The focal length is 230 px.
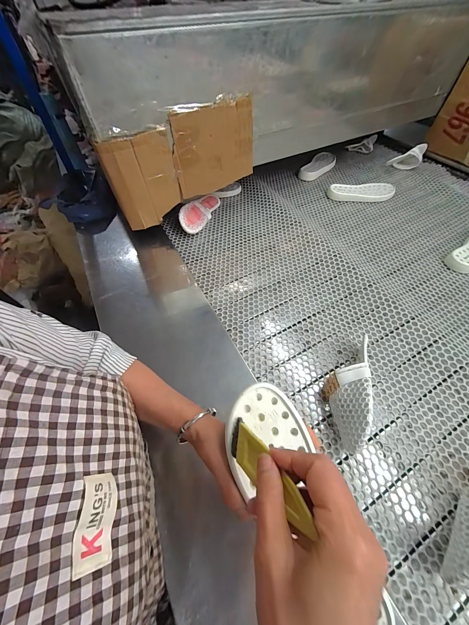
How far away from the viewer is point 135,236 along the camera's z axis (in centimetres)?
74.0

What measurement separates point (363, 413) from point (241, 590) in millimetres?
282

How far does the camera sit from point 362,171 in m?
1.010

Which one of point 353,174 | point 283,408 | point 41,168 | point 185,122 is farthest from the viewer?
point 41,168

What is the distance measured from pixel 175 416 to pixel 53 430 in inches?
5.88

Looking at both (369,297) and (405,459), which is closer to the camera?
(405,459)

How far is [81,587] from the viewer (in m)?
0.166

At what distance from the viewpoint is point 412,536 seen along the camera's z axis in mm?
349

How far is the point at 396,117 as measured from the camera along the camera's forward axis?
82.5cm

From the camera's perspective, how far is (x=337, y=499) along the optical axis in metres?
0.145

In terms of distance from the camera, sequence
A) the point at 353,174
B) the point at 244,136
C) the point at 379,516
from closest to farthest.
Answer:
the point at 379,516
the point at 244,136
the point at 353,174

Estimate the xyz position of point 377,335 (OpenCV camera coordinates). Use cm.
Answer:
(33.3, 5.4, 54.5)

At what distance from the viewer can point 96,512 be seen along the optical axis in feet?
0.626

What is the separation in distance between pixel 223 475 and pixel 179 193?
0.676m

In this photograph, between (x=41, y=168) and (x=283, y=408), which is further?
(x=41, y=168)

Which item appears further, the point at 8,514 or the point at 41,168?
the point at 41,168

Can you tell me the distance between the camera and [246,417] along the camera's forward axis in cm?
27.2

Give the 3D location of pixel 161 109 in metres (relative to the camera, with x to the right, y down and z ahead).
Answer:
(-0.162, -0.447, 0.517)

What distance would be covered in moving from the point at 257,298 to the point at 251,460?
432 mm

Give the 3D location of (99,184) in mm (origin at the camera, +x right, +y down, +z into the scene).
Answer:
(-474, -449, 822)

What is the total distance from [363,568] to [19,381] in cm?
25.8

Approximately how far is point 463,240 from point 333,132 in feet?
1.765

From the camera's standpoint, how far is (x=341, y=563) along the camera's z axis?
124 millimetres
